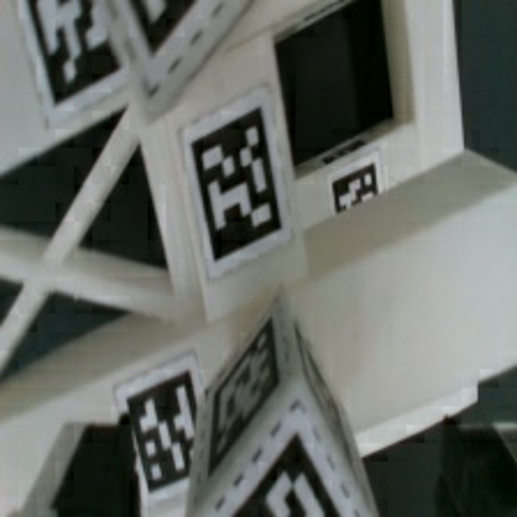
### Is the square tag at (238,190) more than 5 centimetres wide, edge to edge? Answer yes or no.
no

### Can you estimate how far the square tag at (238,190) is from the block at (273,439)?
around 4.4 centimetres

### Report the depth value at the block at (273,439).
around 7.4 centimetres

